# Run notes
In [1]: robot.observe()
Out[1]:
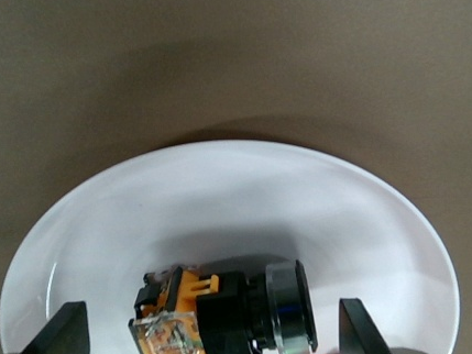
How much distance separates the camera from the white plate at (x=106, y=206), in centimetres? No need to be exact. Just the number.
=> 16
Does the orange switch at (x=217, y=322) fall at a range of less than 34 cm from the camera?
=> Yes.
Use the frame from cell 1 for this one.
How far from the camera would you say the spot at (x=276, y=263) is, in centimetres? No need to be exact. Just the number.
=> 18
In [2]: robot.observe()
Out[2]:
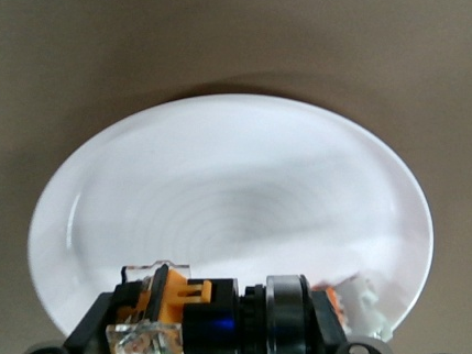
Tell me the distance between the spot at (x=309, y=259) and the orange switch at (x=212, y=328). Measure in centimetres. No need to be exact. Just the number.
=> 10
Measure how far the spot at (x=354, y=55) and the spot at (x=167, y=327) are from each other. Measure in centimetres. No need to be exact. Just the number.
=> 12
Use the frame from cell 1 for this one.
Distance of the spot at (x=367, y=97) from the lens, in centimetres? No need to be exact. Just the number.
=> 15
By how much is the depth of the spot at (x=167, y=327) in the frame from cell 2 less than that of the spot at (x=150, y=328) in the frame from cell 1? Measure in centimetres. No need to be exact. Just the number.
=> 3
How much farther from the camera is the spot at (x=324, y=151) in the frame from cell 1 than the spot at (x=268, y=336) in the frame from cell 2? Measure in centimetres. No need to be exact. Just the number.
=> 3
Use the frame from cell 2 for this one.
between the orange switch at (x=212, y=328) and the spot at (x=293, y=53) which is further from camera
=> spot at (x=293, y=53)
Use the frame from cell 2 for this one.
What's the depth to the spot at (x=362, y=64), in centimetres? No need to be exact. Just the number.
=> 17
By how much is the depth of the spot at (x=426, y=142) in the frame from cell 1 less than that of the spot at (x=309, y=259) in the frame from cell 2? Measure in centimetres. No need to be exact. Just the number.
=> 6
